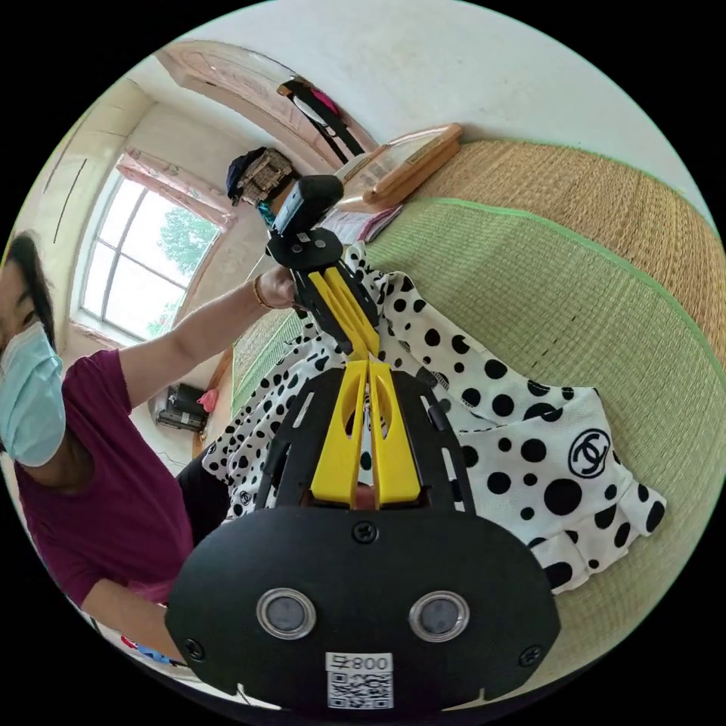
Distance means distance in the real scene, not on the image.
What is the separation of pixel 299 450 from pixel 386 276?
0.255 meters

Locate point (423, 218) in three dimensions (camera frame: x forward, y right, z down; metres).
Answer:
(0.287, 0.095, -0.243)

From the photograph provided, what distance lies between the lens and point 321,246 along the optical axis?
20.2 centimetres

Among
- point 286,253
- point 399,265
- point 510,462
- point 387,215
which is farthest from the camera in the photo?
point 387,215

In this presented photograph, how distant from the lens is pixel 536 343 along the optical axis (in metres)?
0.141

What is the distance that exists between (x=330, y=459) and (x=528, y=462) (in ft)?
0.453

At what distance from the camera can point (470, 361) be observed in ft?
0.562

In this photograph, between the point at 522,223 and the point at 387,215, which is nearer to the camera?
the point at 522,223

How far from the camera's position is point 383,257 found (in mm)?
320

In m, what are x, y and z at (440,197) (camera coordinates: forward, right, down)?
(0.280, 0.128, -0.292)

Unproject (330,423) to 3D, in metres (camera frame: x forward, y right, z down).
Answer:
(0.080, -0.014, 0.021)

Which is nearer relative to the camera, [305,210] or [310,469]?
[310,469]

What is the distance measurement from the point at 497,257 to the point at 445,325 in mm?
101

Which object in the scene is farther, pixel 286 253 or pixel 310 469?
pixel 286 253

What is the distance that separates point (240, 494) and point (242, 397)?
247mm

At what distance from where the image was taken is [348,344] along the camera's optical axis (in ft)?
0.633

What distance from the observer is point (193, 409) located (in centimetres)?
260.3

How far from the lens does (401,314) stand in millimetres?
245

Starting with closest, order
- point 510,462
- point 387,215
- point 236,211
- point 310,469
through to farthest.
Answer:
point 310,469, point 510,462, point 387,215, point 236,211

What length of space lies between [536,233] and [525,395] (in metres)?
0.181

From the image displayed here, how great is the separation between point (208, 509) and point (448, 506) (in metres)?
0.647

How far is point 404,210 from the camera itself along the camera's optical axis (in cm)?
33.4

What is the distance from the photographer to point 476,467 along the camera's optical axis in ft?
0.458
